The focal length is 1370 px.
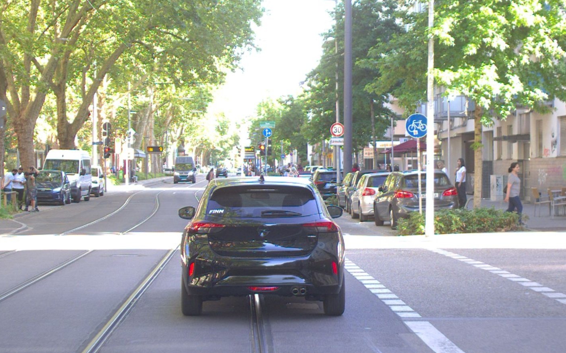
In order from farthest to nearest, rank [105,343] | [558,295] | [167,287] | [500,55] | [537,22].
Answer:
[500,55] > [537,22] > [167,287] > [558,295] > [105,343]

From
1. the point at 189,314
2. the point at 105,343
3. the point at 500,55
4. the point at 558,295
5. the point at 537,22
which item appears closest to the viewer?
the point at 105,343

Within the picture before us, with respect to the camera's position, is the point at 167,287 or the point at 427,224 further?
the point at 427,224

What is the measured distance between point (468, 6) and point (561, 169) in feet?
53.5

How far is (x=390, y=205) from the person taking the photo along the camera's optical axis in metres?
38.9

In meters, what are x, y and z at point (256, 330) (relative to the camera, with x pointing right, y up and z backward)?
(-0.26, -1.48, -13.24)

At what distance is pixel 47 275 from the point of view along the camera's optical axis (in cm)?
1990

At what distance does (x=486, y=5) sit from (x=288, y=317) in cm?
1961

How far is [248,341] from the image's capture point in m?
12.2

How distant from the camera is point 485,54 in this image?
109 feet

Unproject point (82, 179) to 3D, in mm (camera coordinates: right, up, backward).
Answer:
(-9745, -118, -66613)

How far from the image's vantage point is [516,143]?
184ft

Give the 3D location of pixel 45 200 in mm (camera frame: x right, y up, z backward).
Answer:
(-9302, -921, -53671)

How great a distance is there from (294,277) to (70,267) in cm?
918

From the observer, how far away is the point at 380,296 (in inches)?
650

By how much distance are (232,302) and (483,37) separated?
63.1ft

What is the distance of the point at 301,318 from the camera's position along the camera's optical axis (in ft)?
46.0

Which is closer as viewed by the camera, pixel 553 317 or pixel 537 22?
pixel 553 317

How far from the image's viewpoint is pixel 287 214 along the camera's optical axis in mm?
13434

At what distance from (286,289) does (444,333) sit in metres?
1.56

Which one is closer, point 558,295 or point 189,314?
point 189,314

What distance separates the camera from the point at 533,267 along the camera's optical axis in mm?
20934

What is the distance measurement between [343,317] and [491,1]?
801 inches
